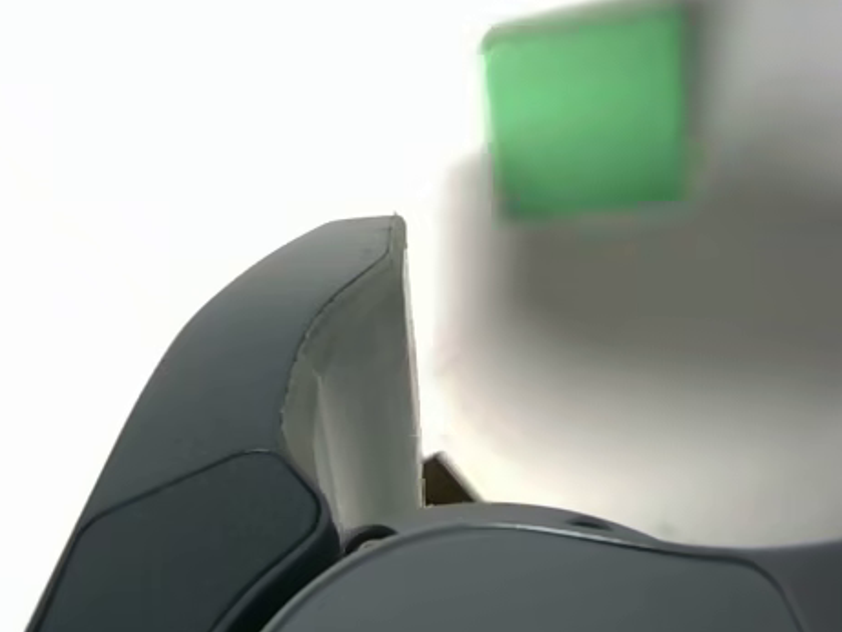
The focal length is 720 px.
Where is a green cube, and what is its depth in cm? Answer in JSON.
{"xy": [587, 110], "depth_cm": 15.8}
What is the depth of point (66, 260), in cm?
23.9
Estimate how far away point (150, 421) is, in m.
0.080
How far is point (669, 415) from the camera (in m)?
0.222
